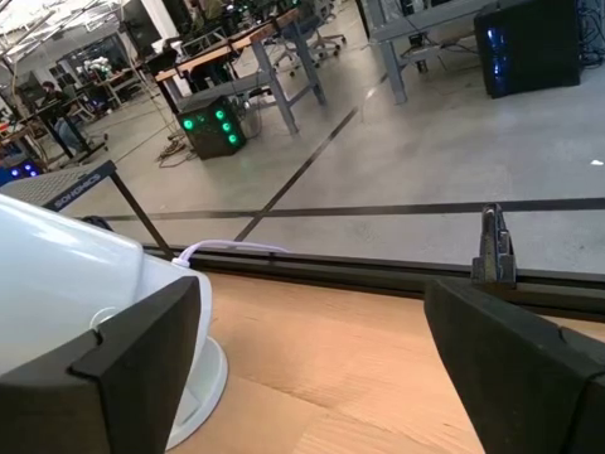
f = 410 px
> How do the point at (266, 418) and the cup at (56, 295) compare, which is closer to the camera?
The cup at (56, 295).
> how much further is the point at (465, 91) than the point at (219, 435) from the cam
243.8 cm.
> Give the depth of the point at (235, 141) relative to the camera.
331.7 cm.
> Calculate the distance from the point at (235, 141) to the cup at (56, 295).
321.5 cm.
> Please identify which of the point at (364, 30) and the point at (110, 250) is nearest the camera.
The point at (110, 250).
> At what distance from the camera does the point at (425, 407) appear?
23.7 cm.
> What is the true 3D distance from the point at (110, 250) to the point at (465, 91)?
287.6 cm.
